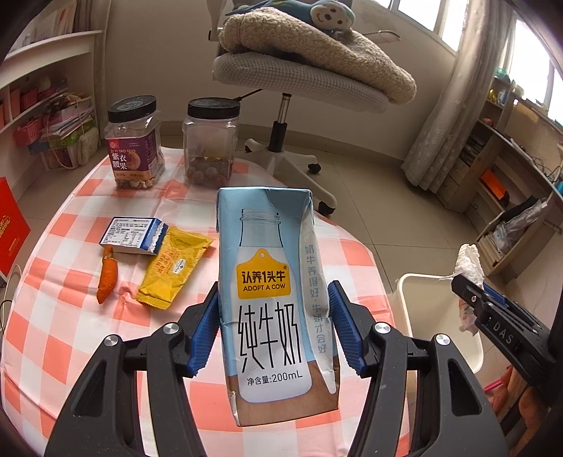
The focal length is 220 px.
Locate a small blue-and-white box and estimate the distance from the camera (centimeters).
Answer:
(132, 233), 26.4 centimeters

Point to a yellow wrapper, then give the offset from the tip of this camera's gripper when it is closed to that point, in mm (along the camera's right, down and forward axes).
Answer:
(172, 263), offset (-141, 7, 138)

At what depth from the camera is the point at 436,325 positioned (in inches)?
15.40

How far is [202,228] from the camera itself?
12.93 inches

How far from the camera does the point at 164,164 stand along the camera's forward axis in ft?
1.35

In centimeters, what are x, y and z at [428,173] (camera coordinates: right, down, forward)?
(98.4, -38.9, 112.6)

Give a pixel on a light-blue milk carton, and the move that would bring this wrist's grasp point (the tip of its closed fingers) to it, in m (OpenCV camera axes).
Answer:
(271, 281), offset (-0.002, -0.012, -0.032)

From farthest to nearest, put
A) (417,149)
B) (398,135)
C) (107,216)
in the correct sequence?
(398,135)
(417,149)
(107,216)

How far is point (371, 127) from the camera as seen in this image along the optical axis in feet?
3.88

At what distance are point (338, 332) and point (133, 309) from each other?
0.25 m

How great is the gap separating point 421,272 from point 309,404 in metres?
0.88

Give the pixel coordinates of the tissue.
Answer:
[468, 263]

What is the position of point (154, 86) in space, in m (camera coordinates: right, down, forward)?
(-0.686, -0.820, 0.860)

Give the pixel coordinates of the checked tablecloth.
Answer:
[70,334]

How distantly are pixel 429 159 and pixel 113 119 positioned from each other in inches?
58.54

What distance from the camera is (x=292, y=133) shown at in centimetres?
120.8

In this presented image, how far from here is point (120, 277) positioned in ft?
0.77

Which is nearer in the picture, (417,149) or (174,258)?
(174,258)

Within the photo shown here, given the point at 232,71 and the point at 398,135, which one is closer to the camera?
the point at 232,71

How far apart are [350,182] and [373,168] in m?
0.37

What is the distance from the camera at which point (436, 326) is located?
388 mm

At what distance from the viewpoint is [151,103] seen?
0.27 metres
